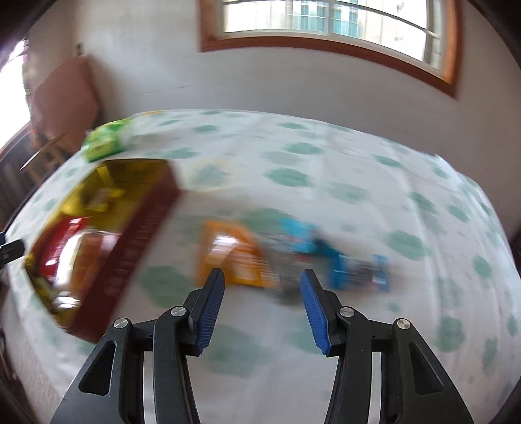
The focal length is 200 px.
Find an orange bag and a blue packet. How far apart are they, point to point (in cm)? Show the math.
Orange bag: pixel (234, 254), depth ~ 16.7 cm
Blue packet: pixel (342, 261), depth ~ 17.8 cm
Gap in the image plane ~ 10.0 cm
Depth gap = 17.8 - 16.7 = 1.1 cm
Straight-line distance = sqrt(gap in the image plane**2 + depth gap**2) = sqrt(10.0**2 + 1.1**2) = 10.1 cm
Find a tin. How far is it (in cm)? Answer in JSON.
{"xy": [136, 241], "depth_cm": 18.0}
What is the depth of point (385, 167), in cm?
32.3
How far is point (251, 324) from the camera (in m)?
0.15
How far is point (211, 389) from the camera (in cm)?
11.2
